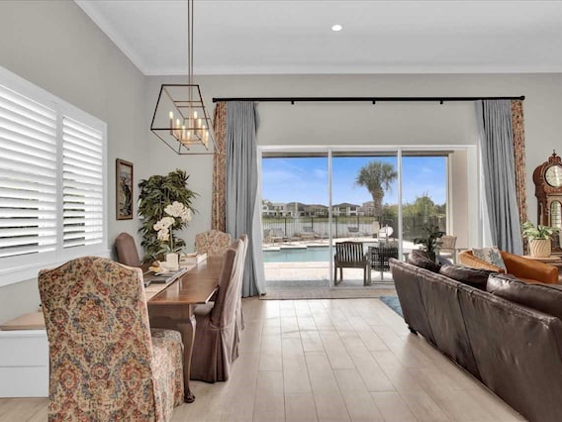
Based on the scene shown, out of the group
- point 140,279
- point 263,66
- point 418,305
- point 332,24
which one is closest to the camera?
point 140,279

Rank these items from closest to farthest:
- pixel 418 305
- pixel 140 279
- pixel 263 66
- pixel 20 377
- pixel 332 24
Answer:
pixel 140 279
pixel 20 377
pixel 418 305
pixel 332 24
pixel 263 66

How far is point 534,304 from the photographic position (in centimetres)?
209

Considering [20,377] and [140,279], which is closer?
[140,279]

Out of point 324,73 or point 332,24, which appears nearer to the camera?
point 332,24

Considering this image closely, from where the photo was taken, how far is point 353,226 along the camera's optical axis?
6044mm

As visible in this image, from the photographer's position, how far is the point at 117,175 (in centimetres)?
470

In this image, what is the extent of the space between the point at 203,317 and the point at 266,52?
3.90 m

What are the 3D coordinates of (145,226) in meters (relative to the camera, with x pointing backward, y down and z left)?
(-5.38, 0.22, 1.97)

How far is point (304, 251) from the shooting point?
6.14 m

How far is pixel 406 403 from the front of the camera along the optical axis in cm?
247

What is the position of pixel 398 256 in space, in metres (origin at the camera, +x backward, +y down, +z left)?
(-6.04, 0.73, -1.90)

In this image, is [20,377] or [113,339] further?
[20,377]

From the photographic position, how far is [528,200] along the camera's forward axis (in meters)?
5.88

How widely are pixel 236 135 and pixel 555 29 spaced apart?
4396mm

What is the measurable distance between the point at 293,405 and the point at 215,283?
3.32 ft

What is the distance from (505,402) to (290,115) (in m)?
4.60

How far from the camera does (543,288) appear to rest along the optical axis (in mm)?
2089

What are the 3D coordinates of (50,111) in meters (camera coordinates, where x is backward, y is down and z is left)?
(-3.33, -0.90, 2.09)

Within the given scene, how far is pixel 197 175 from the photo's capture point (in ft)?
19.1

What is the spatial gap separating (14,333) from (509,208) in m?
6.32

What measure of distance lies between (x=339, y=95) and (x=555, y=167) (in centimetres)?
342

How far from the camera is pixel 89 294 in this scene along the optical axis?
1.73 metres
